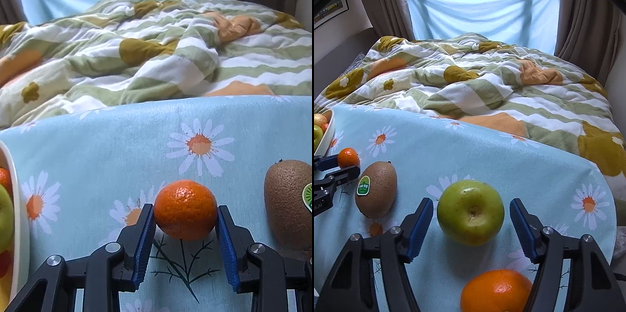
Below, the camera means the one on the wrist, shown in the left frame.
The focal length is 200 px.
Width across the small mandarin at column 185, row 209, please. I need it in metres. It measures about 0.04 metres.
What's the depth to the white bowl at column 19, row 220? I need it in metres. It's 0.09 metres away.
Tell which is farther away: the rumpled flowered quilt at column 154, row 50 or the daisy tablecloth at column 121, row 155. Looks like the rumpled flowered quilt.
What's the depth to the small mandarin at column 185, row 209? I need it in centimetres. That's 10 centimetres.
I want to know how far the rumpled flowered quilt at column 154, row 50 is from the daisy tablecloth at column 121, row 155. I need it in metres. Looks like 0.43 metres.
